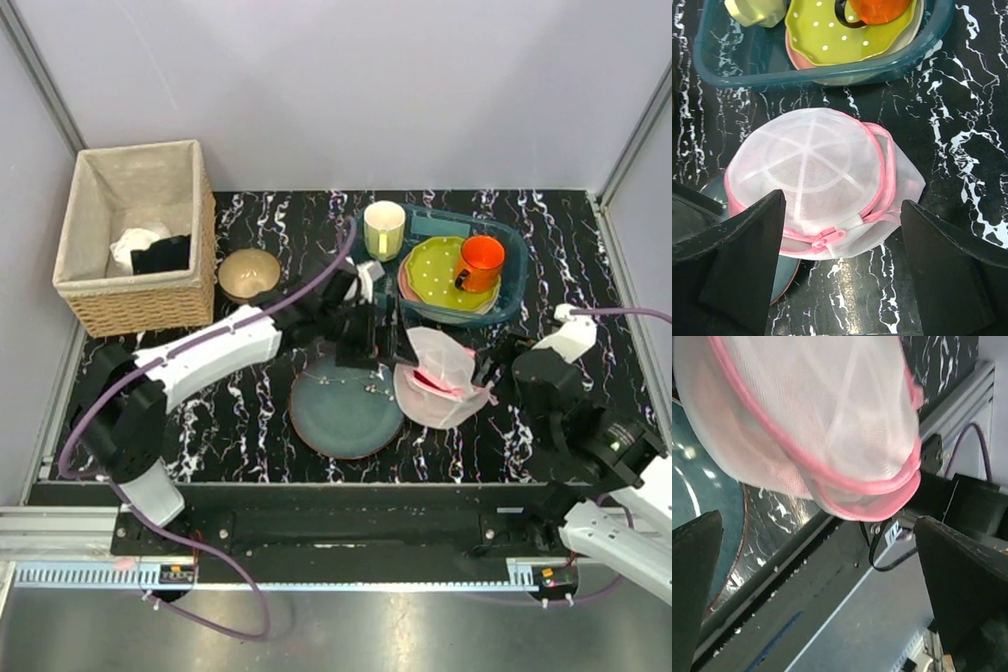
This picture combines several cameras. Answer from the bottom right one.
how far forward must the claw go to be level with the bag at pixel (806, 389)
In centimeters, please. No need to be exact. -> 5 cm more.
